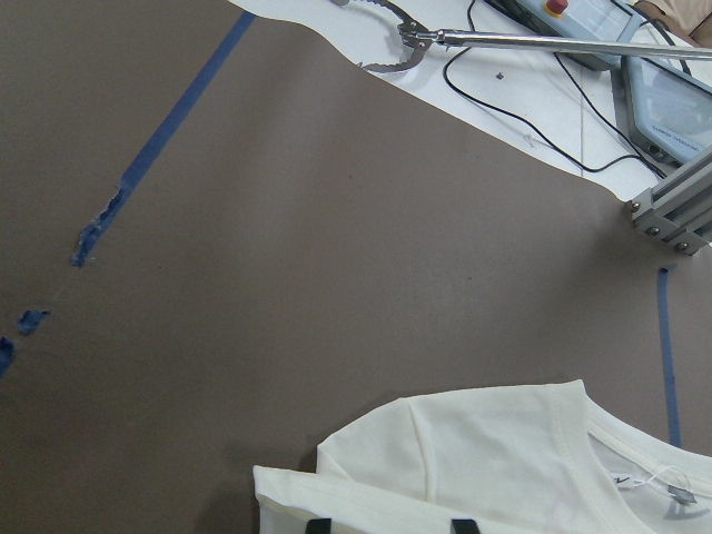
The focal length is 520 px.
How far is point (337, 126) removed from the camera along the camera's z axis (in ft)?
1.27

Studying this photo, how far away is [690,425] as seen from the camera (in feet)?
1.21

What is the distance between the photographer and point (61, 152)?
0.29 m

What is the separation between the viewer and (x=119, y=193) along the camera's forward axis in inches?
11.68

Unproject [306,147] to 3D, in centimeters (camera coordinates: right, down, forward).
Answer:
(-3.5, -8.6, 36.5)

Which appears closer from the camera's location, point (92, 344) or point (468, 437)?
point (92, 344)

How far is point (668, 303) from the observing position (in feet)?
1.40

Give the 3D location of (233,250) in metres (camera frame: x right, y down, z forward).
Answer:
(-0.073, -0.011, 0.305)

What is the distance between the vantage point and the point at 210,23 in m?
0.39

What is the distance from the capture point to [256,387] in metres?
0.27

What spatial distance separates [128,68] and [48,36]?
0.169 feet

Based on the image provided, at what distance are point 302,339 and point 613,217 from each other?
1.035 feet

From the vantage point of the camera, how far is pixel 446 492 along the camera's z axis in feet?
0.92

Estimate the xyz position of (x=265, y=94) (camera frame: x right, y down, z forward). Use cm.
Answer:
(-6.6, -12.8, 37.5)

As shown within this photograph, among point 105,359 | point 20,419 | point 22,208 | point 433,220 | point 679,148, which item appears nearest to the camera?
point 20,419

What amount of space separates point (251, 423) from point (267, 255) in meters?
0.10

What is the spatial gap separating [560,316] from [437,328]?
10.5 centimetres

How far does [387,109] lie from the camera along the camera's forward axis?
41.6cm

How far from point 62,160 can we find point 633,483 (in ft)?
1.30

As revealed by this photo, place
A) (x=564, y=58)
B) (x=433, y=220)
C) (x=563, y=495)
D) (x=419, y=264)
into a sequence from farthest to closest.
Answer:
(x=564, y=58) → (x=433, y=220) → (x=419, y=264) → (x=563, y=495)

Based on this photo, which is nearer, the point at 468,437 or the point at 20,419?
the point at 20,419

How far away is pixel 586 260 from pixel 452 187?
12.5cm

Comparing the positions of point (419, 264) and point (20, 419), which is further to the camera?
point (419, 264)
